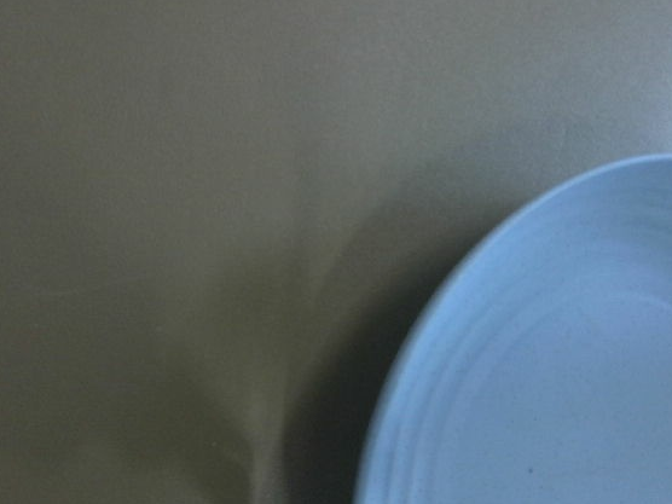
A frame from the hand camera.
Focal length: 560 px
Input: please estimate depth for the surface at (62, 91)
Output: 14.6 centimetres
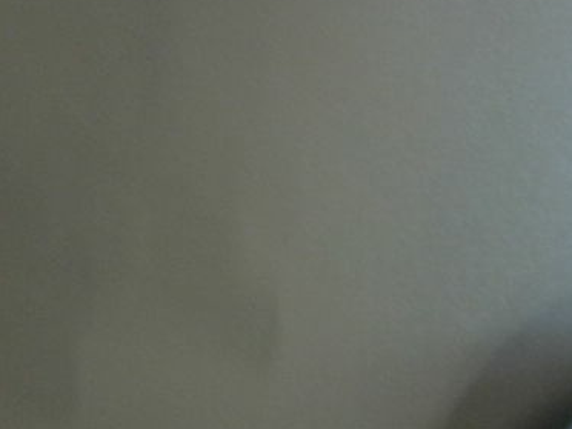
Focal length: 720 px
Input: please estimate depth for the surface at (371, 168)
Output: 23.0 centimetres
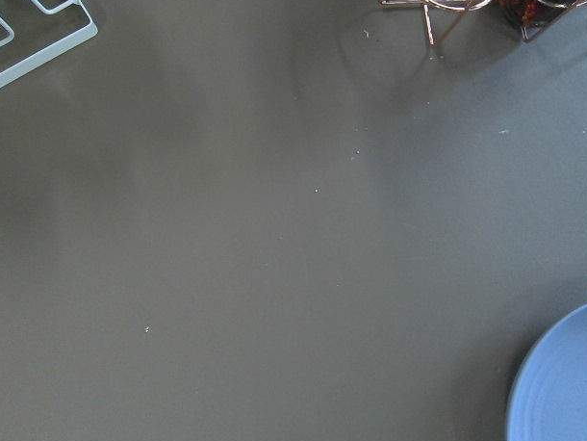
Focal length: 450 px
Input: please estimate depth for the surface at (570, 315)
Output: 36.3 centimetres
